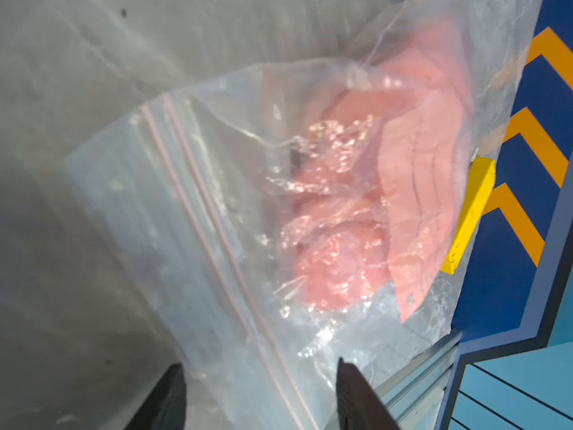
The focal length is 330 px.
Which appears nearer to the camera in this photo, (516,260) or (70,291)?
(70,291)

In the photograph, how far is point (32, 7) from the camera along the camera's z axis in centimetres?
5.7

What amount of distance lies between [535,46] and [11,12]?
0.486m

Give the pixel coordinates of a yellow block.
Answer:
(472, 214)

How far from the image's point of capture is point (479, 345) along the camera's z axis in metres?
0.420

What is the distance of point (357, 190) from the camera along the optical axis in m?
0.105

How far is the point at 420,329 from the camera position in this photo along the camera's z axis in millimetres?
295

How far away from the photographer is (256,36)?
0.096m

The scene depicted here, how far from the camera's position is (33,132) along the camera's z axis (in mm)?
62

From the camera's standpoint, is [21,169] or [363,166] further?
[363,166]

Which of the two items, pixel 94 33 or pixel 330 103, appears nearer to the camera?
pixel 94 33

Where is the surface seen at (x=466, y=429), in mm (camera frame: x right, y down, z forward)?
(216, 241, 431)

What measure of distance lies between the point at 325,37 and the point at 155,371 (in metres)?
0.119

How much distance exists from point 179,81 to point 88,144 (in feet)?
0.088

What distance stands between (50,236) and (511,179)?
0.451 m

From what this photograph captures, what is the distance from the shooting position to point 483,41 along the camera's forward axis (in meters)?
0.236

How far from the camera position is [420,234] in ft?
0.430

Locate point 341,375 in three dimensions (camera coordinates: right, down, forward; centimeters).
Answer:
(1.5, 4.1, 9.6)
